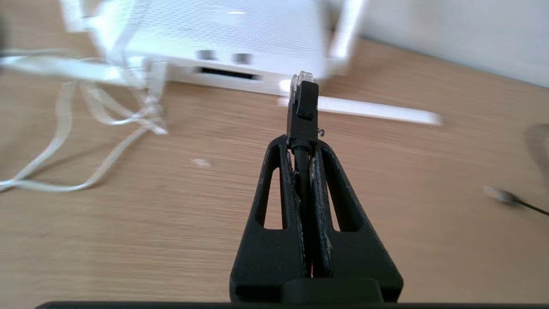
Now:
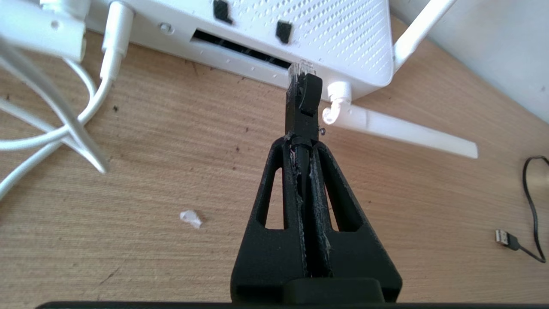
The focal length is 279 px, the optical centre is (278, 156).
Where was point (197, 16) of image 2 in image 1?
[198, 60]
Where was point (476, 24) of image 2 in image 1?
[426, 26]
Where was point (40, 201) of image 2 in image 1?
[132, 153]
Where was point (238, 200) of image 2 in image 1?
[231, 154]
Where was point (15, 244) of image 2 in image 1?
[123, 170]
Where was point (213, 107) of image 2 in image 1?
[216, 107]
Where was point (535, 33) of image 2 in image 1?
[486, 20]
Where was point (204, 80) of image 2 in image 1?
[211, 94]
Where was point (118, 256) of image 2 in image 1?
[166, 179]
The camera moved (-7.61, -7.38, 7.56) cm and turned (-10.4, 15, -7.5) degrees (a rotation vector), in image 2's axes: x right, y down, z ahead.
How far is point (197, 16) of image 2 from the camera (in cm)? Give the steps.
In image 1: (198, 60)
Lens distortion: small
Corrected for the turn = (198, 60) rotated by (10.4, -15, 7.5) degrees = (119, -35)
Disparity in x = 119 - 197 = -78 px
Pixels from centre = 119 - 278 = -159 px
Depth = (focal length · move right - pixels from centre · move ahead) / disparity = (279 · (-7.61) - (-159) · 7.56) / (-78) = (-2123.19 - (-1202.04)) / (-78) = -921.15 / (-78) = 11.8 cm
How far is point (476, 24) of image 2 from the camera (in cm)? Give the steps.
In image 1: (426, 26)
Lens distortion: small
Corrected for the turn = (426, 26) rotated by (10.4, -15, 7.5) degrees = (370, -7)
Disparity in x = 370 - 476 = -106 px
Pixels from centre = 370 - 278 = 92 px
Depth = (focal length · move right - pixels from centre · move ahead) / disparity = (279 · (-7.61) - 92 · 7.56) / (-106) = (-2123.19 - 695.52) / (-106) = -2818.71 / (-106) = 26.6 cm
